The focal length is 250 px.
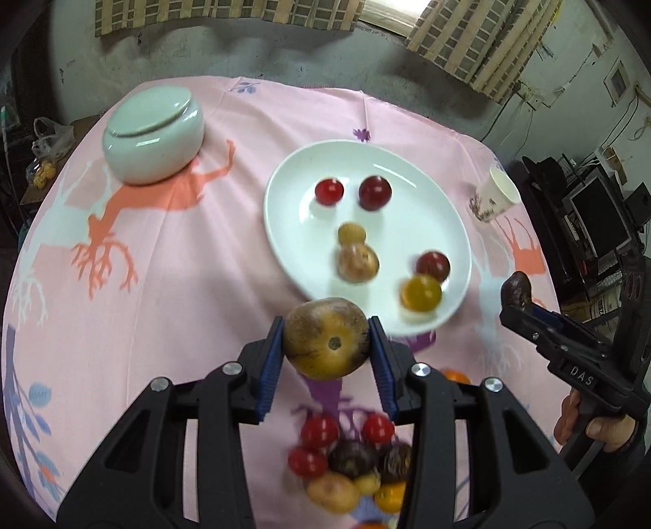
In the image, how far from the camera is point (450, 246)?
0.303 metres

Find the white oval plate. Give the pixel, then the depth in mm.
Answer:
(407, 171), 333 mm

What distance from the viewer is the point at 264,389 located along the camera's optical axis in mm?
72

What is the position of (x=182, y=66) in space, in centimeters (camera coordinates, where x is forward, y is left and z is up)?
(59.5, 52.4, 70.3)

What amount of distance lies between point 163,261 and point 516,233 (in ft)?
1.848

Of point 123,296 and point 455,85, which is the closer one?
point 123,296

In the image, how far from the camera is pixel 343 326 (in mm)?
103

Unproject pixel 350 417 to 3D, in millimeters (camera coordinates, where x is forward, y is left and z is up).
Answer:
(193, -22, -143)

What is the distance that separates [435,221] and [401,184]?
0.071 meters

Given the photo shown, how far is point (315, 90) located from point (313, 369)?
49.7 centimetres

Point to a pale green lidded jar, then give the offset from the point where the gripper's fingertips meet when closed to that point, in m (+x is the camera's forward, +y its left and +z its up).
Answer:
[153, 134], offset (0.061, 0.180, 0.165)

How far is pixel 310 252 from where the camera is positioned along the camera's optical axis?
0.824 ft

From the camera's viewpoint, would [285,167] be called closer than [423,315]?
No

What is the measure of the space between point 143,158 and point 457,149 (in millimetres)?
547

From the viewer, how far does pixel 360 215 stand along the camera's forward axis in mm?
294

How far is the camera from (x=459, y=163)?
418 millimetres

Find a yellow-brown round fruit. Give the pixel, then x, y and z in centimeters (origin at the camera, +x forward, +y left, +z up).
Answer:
(326, 338), at (10.0, 0.0, -3.3)

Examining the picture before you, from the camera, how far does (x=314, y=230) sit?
0.266 metres

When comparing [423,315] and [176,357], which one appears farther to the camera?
[423,315]

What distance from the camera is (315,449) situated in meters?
0.160
